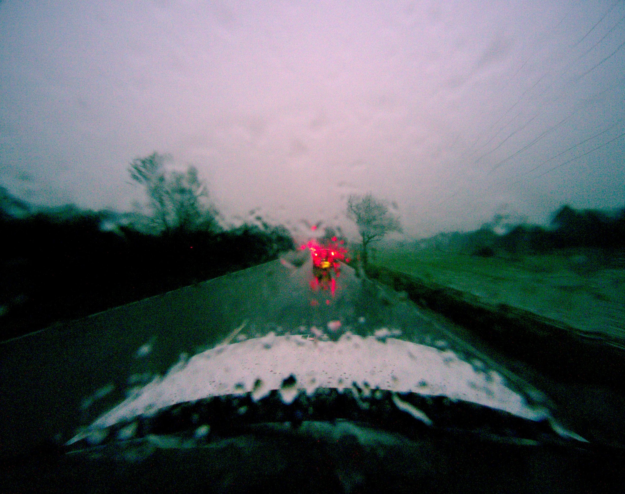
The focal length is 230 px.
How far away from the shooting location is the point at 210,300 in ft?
23.3

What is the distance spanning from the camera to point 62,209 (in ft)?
34.3

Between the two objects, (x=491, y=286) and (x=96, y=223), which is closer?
(x=96, y=223)

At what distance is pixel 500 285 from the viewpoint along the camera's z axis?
81.1ft

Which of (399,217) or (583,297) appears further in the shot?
(399,217)

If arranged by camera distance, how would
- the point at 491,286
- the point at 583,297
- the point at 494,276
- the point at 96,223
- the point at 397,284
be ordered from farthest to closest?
the point at 494,276 → the point at 491,286 → the point at 583,297 → the point at 96,223 → the point at 397,284

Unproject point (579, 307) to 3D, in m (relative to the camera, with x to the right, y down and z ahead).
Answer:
(17.81, 4.17, 15.88)

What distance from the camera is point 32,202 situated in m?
8.60

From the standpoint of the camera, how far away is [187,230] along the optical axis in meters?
22.8

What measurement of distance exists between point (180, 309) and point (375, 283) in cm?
688

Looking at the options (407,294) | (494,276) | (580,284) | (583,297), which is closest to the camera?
(407,294)

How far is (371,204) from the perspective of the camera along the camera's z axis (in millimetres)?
33525

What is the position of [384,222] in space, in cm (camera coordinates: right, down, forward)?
(919, -317, 3188)

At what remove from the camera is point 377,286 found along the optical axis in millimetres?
9056

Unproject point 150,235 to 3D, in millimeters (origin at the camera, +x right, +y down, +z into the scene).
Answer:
(-11057, -666, 15493)

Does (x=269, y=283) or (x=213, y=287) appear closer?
(x=213, y=287)

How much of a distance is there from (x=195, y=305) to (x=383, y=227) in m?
28.9

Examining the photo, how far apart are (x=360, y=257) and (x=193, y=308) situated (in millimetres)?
28079

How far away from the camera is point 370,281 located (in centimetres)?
1040

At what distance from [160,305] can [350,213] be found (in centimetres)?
2714

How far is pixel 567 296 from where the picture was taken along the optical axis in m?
20.1

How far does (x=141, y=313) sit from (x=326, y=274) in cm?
1095

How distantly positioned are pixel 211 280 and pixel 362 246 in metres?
23.6
